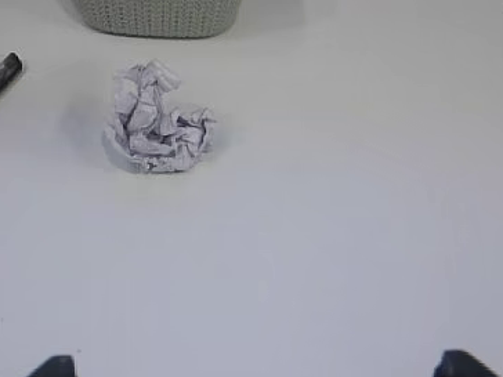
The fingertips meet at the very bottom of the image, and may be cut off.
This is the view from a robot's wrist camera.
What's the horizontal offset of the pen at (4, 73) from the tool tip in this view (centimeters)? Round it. left by 17 centimetres
